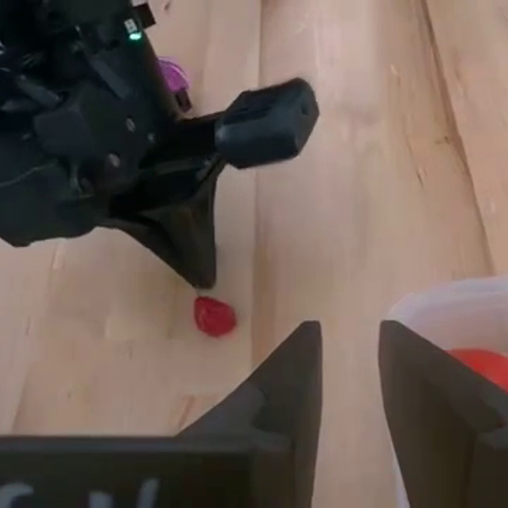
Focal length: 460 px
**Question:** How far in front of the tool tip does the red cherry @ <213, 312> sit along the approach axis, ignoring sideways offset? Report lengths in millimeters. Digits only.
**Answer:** 140

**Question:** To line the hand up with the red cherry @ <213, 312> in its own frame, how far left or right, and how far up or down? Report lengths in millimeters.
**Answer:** left by 68; down by 67

